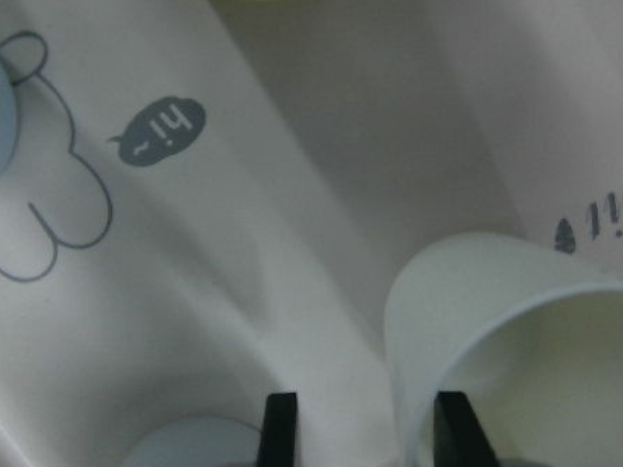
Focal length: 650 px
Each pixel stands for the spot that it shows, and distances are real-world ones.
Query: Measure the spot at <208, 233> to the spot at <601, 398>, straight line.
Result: ~12 centimetres
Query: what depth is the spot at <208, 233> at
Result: ~20 centimetres
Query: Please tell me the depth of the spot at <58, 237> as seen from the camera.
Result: ~20 centimetres
